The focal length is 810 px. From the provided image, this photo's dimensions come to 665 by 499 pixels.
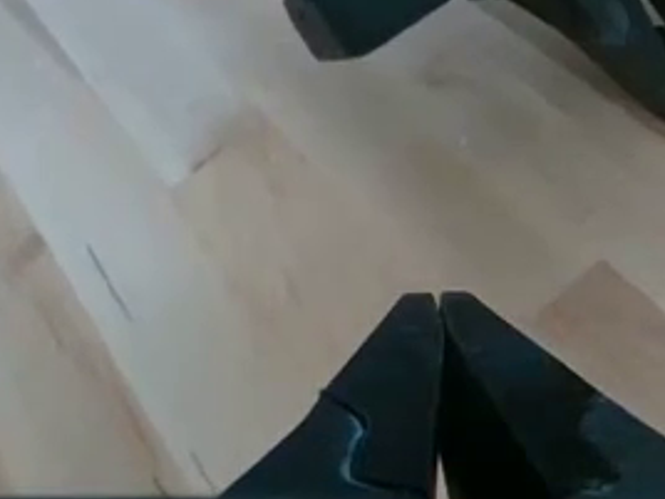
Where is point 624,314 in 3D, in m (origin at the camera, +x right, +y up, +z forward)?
(0.083, -0.018, 0.226)

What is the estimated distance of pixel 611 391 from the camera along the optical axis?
0.715ft

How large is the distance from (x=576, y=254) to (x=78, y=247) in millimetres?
170

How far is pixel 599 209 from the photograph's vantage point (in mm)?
243

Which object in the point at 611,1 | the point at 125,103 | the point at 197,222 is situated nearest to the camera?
the point at 611,1

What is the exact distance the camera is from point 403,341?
89 mm

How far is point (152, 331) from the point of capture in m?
0.27

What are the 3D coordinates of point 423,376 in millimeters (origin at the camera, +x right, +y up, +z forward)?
(9, -12, 80)

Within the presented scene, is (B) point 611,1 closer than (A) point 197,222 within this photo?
Yes

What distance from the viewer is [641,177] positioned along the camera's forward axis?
24.5 centimetres

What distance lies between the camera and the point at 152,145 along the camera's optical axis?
11.98 inches

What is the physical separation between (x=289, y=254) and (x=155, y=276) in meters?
0.05

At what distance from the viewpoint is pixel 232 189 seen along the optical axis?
0.28m

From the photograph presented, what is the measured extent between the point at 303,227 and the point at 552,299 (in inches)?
3.31

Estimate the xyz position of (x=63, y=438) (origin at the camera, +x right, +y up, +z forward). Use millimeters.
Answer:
(-82, -57, 257)

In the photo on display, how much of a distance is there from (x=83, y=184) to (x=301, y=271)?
0.10 m

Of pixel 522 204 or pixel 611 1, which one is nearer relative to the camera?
pixel 611 1

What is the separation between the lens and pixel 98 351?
26.8 centimetres

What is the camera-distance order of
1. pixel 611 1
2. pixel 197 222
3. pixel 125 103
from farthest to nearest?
1. pixel 125 103
2. pixel 197 222
3. pixel 611 1

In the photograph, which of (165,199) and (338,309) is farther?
(165,199)

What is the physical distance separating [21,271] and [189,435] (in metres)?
0.10

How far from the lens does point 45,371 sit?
10.63 inches

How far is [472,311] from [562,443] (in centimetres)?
3.3
